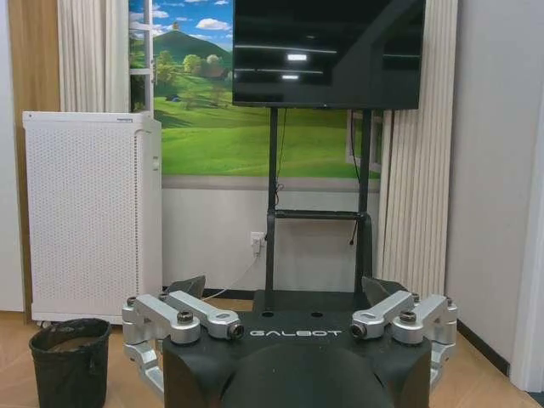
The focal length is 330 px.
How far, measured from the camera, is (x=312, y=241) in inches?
81.39

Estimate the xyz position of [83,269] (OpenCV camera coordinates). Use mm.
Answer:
(-886, 306, 1598)

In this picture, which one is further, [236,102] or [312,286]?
[312,286]

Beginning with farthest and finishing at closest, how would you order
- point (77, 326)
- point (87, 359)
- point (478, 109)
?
point (478, 109) → point (77, 326) → point (87, 359)

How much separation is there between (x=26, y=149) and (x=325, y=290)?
178.0cm

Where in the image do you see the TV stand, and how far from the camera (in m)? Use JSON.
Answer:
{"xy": [315, 218], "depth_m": 1.740}

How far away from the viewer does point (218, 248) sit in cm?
211.0

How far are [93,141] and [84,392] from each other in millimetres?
1034

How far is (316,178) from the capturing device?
2019 millimetres

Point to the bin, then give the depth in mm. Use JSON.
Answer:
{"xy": [70, 361], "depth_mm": 1026}

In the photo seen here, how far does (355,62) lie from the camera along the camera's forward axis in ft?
5.563

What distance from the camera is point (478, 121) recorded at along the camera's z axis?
1.631 meters

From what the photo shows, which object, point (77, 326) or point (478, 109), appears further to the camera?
point (478, 109)

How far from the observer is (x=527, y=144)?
1.310m

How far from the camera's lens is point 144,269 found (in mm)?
1615

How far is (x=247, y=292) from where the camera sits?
212.0cm

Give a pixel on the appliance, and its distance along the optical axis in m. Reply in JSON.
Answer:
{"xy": [89, 221], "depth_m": 1.570}

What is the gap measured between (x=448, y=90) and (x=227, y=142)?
126.6 centimetres

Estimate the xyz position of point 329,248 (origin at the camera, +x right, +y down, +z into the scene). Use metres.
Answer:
(0.384, 0.261, 2.067)

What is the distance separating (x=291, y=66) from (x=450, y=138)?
94.1cm
